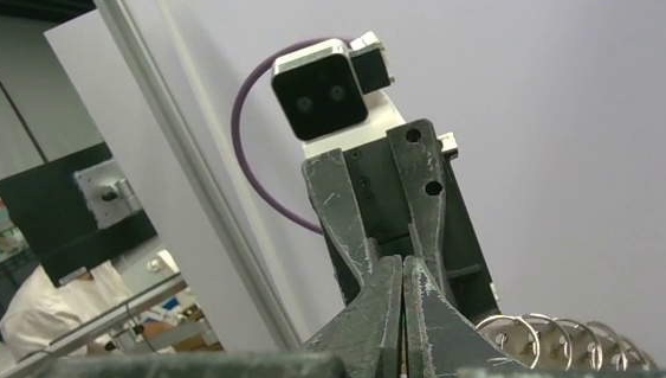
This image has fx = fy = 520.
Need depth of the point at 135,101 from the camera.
About 95.7 cm.
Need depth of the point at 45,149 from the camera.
About 404.0 cm.
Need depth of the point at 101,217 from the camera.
About 111.8 cm.
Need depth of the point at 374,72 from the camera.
About 27.1 cm.
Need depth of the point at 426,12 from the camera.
About 72.6 cm.
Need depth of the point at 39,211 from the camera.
About 106.8 cm.
